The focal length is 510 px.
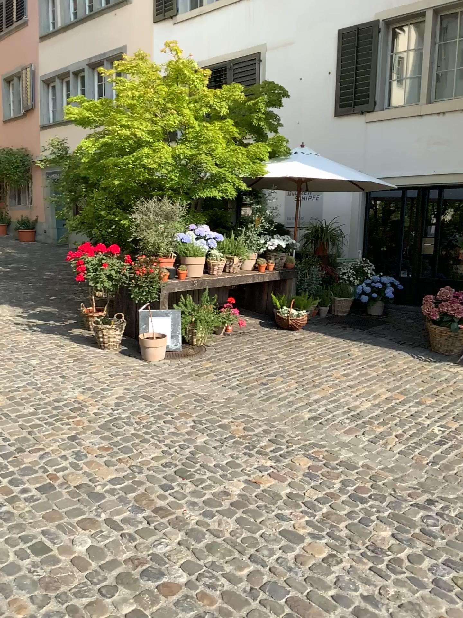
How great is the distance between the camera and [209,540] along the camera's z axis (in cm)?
236

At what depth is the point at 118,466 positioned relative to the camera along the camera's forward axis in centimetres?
297

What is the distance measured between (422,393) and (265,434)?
1.93 meters

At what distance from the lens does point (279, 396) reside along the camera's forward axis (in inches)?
174

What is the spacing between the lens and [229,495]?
276cm

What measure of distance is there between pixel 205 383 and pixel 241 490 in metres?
1.82

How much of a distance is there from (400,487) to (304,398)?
1496mm

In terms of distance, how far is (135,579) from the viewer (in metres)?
2.08

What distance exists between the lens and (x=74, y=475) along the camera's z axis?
284cm

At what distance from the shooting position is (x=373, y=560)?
230 centimetres

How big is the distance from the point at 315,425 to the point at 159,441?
1200 millimetres

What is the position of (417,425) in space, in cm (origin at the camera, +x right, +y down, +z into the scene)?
(142, 91, 396)

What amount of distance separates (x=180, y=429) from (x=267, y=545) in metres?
1.33

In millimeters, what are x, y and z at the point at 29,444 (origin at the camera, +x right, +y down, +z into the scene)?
(-1262, 849, 3184)

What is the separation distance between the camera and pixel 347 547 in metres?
2.37

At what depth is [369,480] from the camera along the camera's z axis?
3.02m

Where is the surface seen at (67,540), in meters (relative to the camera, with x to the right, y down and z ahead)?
(-0.74, 1.04, 2.29)
